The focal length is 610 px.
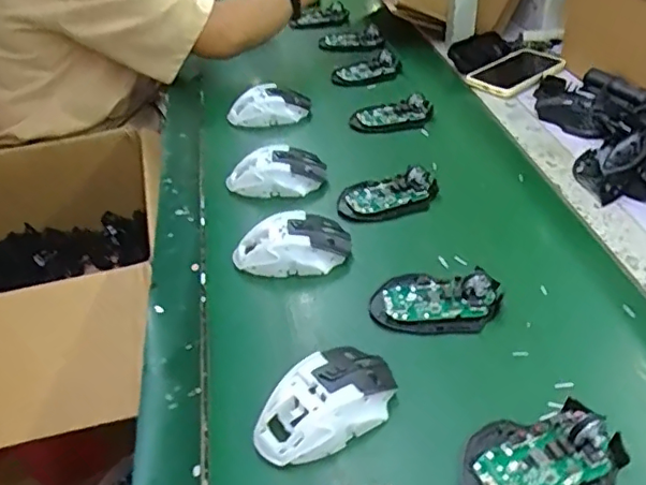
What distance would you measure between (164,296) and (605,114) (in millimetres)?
571

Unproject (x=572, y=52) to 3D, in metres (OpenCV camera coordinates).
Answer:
(0.389, -0.297, 0.948)

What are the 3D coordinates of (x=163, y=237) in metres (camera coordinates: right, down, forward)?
(-0.174, -0.005, 0.662)

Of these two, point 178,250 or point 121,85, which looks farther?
point 121,85

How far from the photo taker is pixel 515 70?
1.075m

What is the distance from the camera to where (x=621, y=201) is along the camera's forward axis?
67.3 centimetres

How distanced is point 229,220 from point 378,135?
25.6 cm

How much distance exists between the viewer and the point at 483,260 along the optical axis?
60.5cm

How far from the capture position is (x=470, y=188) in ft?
2.292

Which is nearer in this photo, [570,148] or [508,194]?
[508,194]

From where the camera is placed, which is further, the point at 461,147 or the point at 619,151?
the point at 461,147

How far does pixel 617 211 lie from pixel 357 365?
1.208ft

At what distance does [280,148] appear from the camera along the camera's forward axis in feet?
2.368

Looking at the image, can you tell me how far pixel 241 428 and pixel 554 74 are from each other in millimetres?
733

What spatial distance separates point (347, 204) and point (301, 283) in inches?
4.76

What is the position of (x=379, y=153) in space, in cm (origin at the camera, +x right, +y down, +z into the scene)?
(7.4, -11.6, 79.6)

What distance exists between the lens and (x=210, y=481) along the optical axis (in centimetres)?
44.4

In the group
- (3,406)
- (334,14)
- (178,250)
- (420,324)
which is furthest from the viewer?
(334,14)

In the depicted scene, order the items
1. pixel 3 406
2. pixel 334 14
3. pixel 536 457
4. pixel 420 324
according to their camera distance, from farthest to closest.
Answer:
1. pixel 334 14
2. pixel 3 406
3. pixel 420 324
4. pixel 536 457

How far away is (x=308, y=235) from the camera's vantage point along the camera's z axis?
1.965 feet

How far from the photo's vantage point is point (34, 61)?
1.018 metres

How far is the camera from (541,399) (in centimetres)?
47.2

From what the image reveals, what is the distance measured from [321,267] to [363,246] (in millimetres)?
50
